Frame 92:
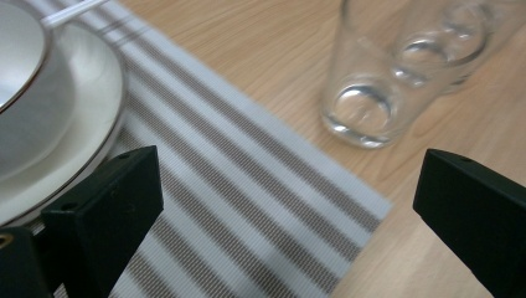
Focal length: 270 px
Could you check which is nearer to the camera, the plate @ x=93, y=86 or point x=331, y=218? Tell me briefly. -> Closer: point x=331, y=218
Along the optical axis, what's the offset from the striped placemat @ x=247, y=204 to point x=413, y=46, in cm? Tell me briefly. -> Something like 7.1 centimeters.
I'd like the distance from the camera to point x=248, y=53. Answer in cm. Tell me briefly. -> Looks like 24.4 centimeters.
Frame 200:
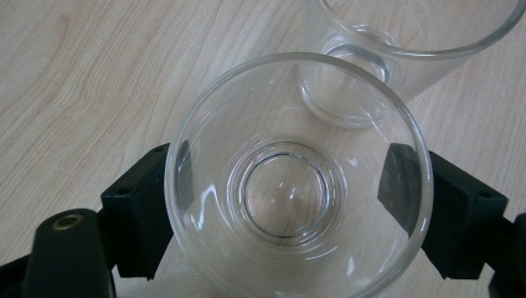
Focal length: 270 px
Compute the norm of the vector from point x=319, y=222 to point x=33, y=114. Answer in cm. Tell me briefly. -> About 19.3 centimeters apart.
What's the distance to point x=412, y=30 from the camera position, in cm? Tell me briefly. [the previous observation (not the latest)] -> Roughly 25.2 centimeters from the viewpoint.
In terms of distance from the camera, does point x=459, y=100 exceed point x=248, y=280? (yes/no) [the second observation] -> yes
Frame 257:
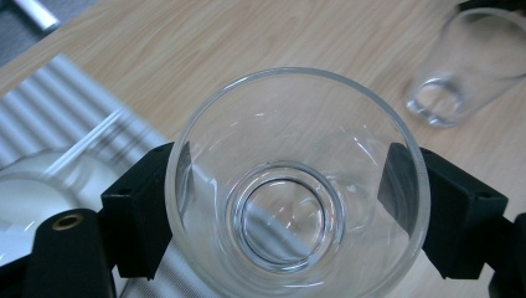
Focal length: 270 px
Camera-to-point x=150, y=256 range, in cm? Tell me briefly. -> Point x=150, y=256 sits about 7.2 centimeters away.
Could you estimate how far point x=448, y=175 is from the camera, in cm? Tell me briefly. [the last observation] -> Point x=448, y=175 sits about 7.3 centimeters away.
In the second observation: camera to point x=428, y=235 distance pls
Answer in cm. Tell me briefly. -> 7.9 centimeters from the camera.
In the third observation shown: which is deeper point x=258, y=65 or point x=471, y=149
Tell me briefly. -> Point x=258, y=65 is more distant.
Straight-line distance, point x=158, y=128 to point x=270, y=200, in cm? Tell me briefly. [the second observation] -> About 8.3 centimeters.
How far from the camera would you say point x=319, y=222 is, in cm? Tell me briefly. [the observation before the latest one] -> Approximately 14.5 centimeters.
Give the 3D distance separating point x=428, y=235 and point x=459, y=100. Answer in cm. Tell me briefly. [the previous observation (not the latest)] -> 12.5 centimeters
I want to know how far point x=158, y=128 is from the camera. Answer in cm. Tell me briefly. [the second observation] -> I'd estimate 16.8 centimeters.
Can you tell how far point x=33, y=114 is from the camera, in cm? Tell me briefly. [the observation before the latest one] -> 17.4 centimeters.
